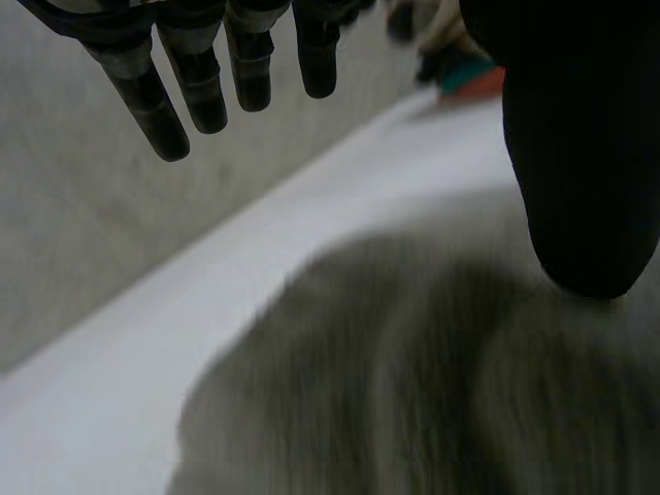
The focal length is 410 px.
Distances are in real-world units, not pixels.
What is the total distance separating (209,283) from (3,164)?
33.5 centimetres

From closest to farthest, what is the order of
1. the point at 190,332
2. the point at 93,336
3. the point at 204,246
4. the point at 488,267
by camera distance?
the point at 488,267
the point at 190,332
the point at 93,336
the point at 204,246

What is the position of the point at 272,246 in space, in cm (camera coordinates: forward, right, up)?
(44.1, -6.3, 0.4)

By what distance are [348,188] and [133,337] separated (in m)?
0.29

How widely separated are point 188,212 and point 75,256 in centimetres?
17.1

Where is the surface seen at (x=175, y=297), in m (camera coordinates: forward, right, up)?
(0.454, -0.175, -0.052)

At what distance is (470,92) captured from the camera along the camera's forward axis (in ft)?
1.89

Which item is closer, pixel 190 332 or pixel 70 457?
pixel 70 457

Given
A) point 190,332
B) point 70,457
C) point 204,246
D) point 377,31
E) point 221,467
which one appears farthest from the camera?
point 377,31

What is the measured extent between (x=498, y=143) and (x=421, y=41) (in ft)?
0.77

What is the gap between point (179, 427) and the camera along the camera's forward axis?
9.46 inches

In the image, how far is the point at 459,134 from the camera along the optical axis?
0.47 meters

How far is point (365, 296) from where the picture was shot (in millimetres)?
265

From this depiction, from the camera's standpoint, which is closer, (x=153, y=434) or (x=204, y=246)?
(x=153, y=434)

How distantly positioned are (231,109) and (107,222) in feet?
0.88

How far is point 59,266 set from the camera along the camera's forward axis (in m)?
0.56

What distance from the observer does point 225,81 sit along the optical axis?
66.8cm

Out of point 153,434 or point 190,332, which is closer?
point 153,434

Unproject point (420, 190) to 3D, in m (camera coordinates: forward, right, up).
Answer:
(0.381, 0.084, 0.057)

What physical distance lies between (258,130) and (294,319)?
0.52 metres

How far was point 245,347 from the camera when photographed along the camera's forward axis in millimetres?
283

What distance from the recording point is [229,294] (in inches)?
15.07

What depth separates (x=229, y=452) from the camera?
0.20 meters
